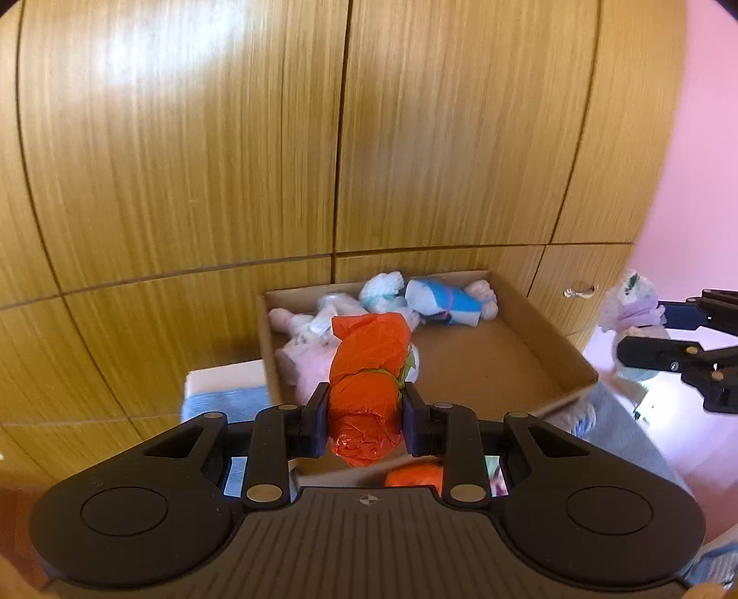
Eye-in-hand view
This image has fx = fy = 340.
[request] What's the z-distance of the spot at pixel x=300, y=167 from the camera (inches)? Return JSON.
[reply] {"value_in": 12.5}
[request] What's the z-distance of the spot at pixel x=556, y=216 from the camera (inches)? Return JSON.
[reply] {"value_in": 18.1}
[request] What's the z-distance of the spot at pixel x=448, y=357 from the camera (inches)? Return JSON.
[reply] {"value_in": 15.2}
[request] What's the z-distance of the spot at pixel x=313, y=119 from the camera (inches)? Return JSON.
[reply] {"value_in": 11.6}
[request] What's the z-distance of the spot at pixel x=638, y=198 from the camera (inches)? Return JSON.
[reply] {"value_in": 19.9}
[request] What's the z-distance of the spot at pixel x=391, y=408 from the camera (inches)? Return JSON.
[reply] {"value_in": 4.6}
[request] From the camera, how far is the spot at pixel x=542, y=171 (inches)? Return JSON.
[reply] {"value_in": 15.8}
